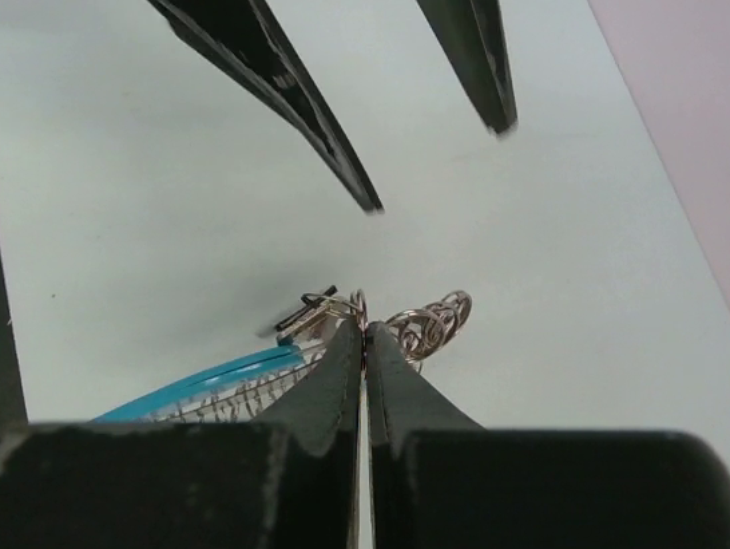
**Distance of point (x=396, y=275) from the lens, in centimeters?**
That's 44.5 cm.

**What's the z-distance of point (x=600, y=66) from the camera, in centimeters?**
Depth: 65.9 cm.

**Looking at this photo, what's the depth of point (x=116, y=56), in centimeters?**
About 40.8 cm.

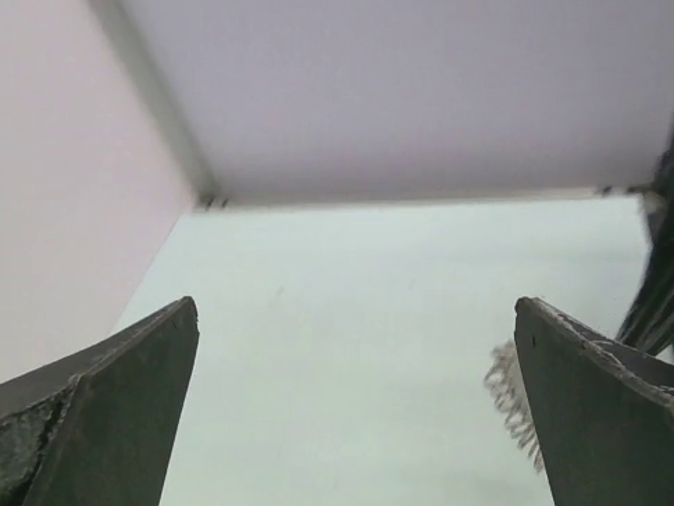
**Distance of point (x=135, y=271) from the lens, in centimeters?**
That's 82.7 cm.

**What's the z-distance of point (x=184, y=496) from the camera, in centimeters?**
Depth: 57.4 cm.

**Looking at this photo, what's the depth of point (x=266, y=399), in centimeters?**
About 63.0 cm.

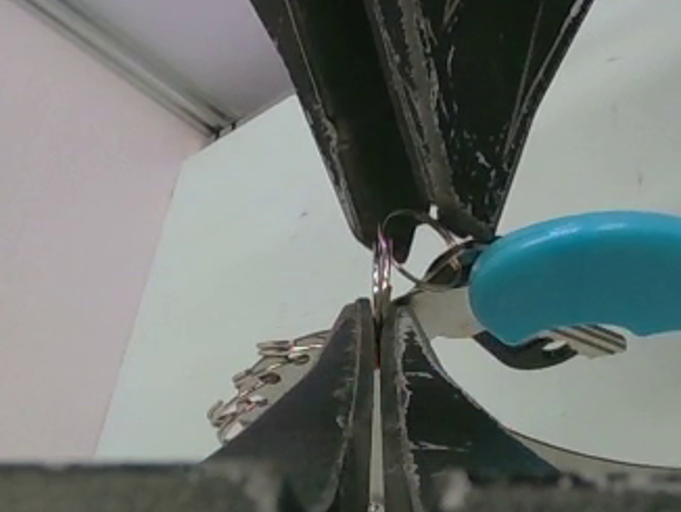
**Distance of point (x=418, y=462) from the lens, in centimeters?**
That's 8.1 cm.

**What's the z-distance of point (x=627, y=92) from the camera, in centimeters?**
Depth: 49.9 cm.

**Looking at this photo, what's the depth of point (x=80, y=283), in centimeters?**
About 79.3 cm.

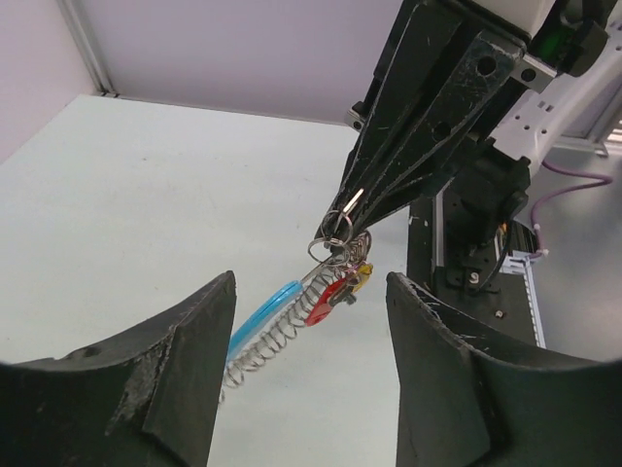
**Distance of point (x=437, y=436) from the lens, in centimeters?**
That's 9.1 cm.

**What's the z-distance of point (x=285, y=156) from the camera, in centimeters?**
Depth: 67.6 cm.

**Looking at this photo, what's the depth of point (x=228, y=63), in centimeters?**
About 76.3 cm.

